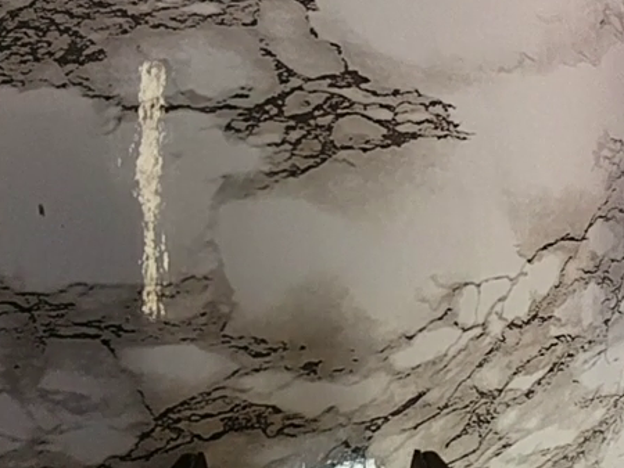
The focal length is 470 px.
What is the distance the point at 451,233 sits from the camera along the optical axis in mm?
126

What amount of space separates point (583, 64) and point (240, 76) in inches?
5.59

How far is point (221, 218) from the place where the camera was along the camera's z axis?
0.324 ft

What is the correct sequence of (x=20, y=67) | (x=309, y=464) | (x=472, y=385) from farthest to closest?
1. (x=472, y=385)
2. (x=309, y=464)
3. (x=20, y=67)

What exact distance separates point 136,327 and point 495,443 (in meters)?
0.118

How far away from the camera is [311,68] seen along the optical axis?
0.353ft

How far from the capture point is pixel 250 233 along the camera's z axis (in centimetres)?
10.2

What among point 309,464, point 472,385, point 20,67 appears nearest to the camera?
point 20,67

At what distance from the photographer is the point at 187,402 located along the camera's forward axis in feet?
0.312

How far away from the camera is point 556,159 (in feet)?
0.485

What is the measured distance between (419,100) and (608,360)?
5.46 inches

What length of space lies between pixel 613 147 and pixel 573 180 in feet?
0.128

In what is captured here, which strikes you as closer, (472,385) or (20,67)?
(20,67)

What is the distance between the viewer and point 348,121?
0.112 metres

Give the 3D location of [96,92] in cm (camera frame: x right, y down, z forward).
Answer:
(-4.5, -2.9, 8.7)

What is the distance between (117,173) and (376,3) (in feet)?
0.265

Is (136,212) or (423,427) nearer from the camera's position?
(136,212)

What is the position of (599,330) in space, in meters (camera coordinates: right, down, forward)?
(0.116, 0.039, 0.162)

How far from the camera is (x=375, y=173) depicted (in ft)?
0.378

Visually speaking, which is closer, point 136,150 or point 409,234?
point 136,150

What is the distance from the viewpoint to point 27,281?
8.1 centimetres

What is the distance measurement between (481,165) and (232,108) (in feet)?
0.246

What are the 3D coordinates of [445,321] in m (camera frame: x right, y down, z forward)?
(0.037, 0.024, 0.125)
